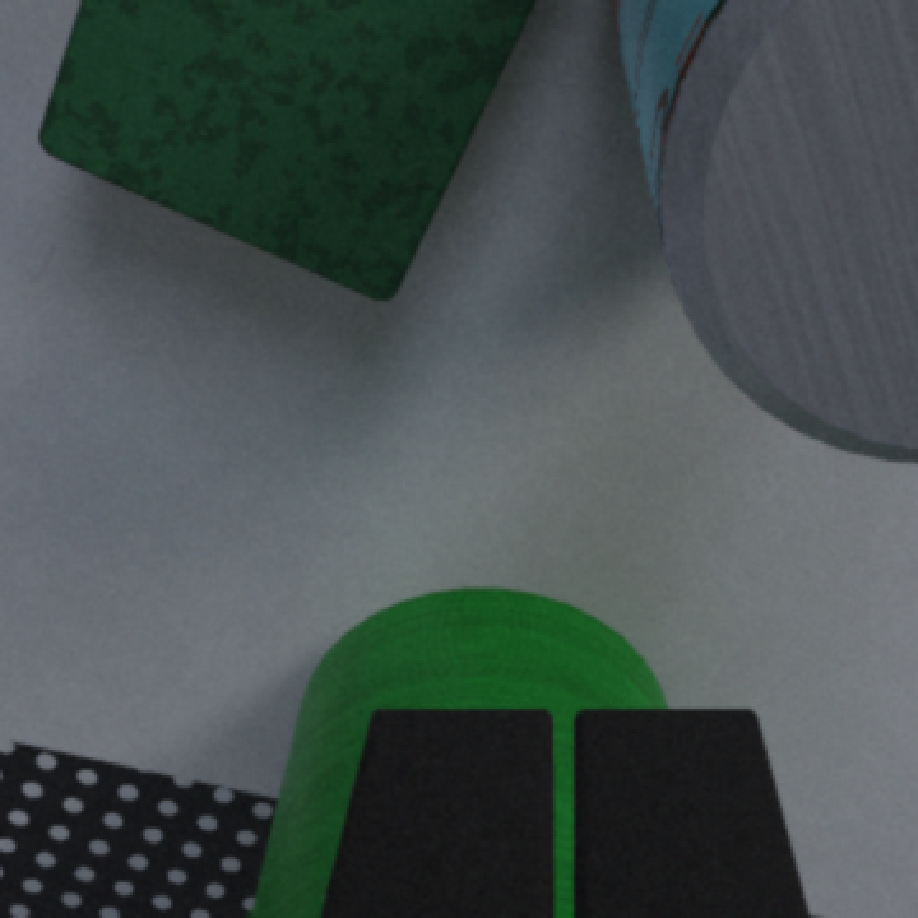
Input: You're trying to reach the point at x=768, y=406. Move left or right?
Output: right
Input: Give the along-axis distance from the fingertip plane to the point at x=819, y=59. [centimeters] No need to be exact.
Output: 8
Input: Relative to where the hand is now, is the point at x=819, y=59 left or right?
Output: right
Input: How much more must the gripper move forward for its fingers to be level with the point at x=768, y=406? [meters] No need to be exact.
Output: 0.08
